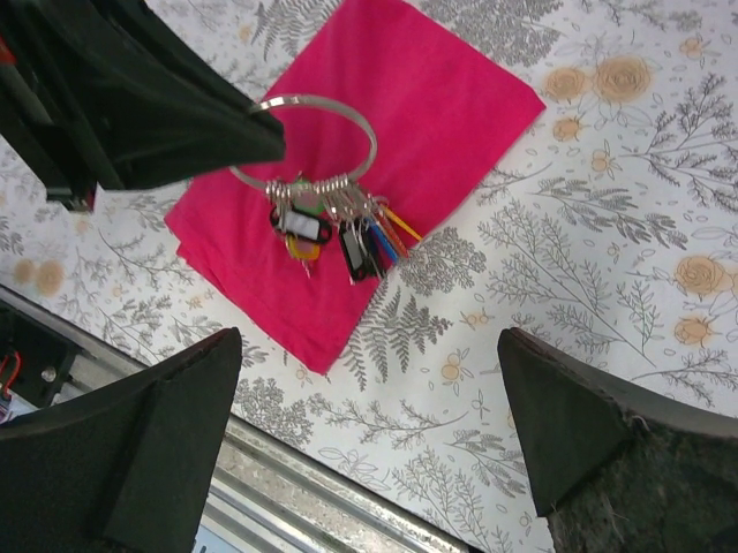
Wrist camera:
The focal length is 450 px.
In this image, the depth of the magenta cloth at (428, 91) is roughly 37.1 centimetres.
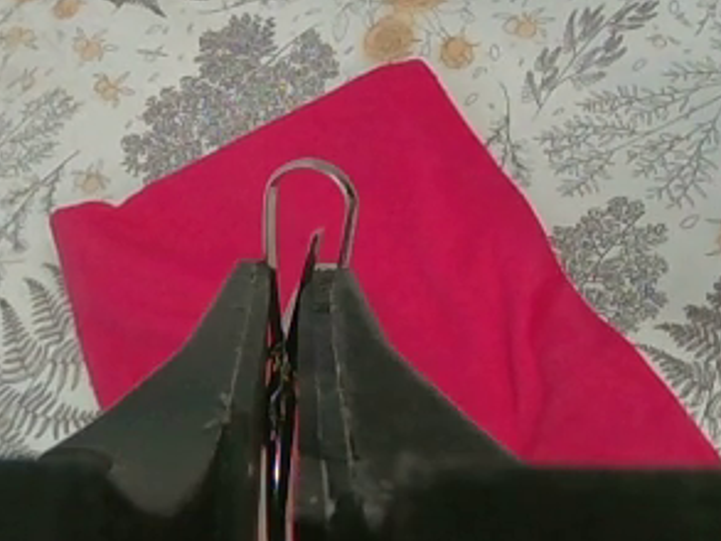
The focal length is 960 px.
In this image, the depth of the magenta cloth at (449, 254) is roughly 44.0 centimetres.
